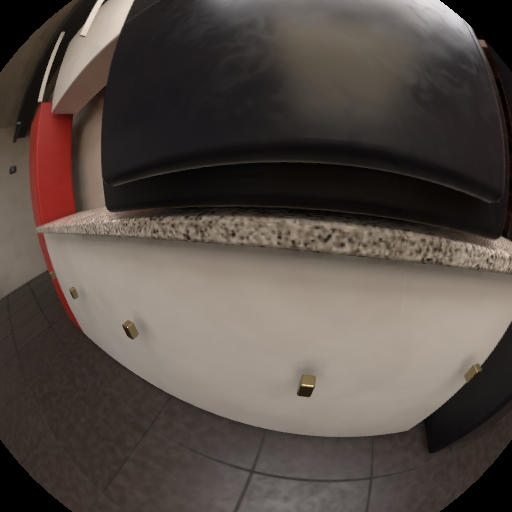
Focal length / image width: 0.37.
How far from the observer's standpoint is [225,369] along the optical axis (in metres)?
0.43

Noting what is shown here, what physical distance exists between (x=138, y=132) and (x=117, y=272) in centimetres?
40.0

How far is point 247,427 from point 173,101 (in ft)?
3.38

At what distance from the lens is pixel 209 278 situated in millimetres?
322

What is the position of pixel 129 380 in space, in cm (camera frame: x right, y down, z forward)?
(-72.3, 71.1, 74.8)

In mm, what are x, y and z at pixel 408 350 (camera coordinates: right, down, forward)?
(307, 190, 261)

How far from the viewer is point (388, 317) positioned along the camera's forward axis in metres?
0.25

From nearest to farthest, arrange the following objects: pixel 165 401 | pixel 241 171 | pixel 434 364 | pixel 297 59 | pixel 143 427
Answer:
pixel 297 59 < pixel 241 171 < pixel 434 364 < pixel 143 427 < pixel 165 401

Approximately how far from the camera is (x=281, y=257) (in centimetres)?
26.9

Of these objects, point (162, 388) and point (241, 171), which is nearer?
point (241, 171)

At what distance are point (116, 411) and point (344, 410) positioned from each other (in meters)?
1.05

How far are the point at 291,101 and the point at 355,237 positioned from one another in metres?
0.15

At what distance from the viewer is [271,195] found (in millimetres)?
202

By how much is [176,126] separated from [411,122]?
0.22 metres

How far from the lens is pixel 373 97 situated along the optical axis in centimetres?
9.3

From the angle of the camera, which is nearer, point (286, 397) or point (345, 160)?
point (345, 160)

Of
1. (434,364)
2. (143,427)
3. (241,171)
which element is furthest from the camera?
(143,427)

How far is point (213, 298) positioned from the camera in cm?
33.8

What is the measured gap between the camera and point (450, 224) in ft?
0.47

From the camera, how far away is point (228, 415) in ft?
1.99

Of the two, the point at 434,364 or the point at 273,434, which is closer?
the point at 434,364

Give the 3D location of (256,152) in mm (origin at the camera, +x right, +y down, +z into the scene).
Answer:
(0, -88, 146)

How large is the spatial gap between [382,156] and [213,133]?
0.15 meters
